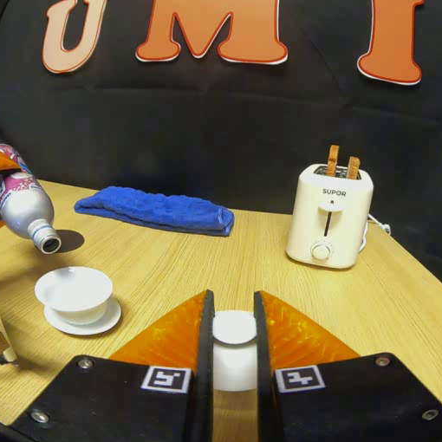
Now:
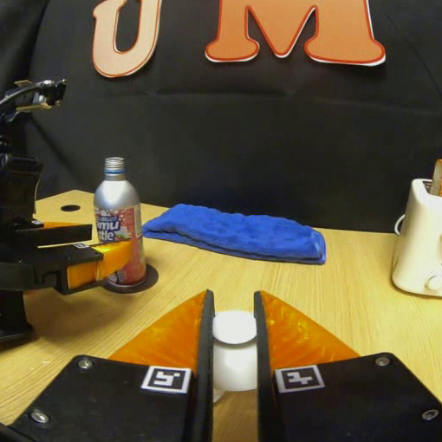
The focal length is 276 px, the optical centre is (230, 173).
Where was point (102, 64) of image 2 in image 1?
[50, 61]
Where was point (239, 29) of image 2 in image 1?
[165, 33]
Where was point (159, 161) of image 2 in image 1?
[93, 147]
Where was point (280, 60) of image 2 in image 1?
[197, 60]
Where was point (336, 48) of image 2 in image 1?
[245, 49]
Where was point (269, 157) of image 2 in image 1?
[185, 144]
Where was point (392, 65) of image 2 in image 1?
[295, 63]
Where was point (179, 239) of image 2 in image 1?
[106, 214]
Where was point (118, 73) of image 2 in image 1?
[62, 69]
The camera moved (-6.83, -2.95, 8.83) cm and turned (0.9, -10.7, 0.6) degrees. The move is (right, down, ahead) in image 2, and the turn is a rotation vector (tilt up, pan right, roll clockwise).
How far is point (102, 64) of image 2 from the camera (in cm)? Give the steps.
Match in image 1: (50, 61)
Lens distortion: too large to triangulate
Depth ≈ 68.1 cm
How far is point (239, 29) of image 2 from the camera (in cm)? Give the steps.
Match in image 1: (165, 33)
Lens distortion: too large to triangulate
Depth ≈ 52.0 cm
